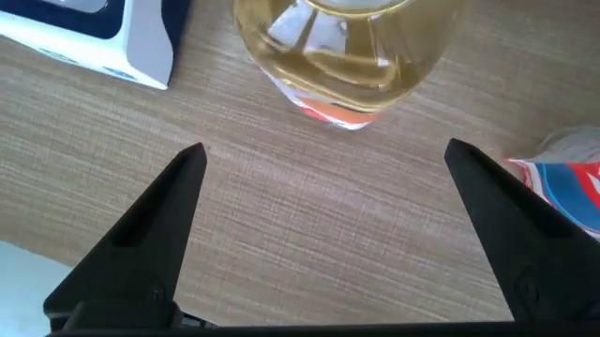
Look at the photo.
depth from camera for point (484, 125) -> 20.9 centimeters from the camera.
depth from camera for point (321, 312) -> 22.7 centimeters from the camera.
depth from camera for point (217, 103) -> 22.4 centimeters from the camera.
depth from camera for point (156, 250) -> 8.1 centimeters from the camera.
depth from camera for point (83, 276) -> 6.6 centimeters from the camera.
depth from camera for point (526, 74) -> 20.5 centimeters from the camera.
